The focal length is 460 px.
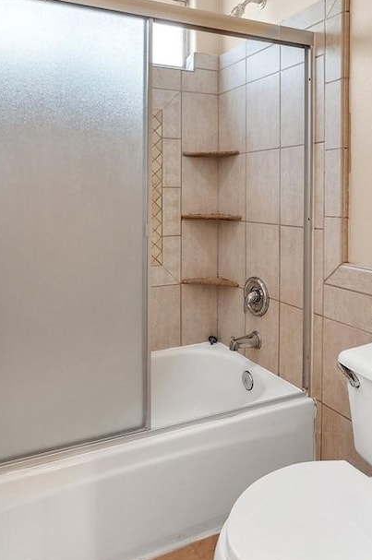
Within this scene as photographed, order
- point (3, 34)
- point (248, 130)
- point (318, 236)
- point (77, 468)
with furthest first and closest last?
1. point (248, 130)
2. point (318, 236)
3. point (77, 468)
4. point (3, 34)

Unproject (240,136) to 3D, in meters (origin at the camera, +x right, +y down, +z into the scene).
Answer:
(0.27, -0.72, 2.23)

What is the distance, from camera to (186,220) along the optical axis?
2.43m

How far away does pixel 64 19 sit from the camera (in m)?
1.30

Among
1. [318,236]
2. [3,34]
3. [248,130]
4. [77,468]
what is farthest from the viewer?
[248,130]

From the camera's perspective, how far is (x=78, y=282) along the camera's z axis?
1.43m

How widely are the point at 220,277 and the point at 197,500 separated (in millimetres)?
1129

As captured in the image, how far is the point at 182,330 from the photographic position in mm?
2461

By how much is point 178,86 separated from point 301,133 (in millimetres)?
821

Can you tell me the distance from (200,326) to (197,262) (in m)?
0.34

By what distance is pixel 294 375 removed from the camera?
1.94 meters

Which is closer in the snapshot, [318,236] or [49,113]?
[49,113]

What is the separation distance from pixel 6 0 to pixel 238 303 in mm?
1623

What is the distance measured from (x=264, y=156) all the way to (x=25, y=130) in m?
1.13

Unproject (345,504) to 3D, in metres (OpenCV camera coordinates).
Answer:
(0.38, 0.53, 1.15)

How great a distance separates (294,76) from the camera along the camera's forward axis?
1792mm

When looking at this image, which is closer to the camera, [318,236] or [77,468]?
[77,468]

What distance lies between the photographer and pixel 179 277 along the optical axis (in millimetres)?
2448

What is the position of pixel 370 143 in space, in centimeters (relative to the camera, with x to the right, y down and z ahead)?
(61, -46, 149)

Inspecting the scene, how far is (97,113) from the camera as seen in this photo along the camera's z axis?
137cm

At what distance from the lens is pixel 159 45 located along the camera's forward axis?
2034mm

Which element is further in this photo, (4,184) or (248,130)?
(248,130)

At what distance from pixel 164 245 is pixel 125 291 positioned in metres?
0.92
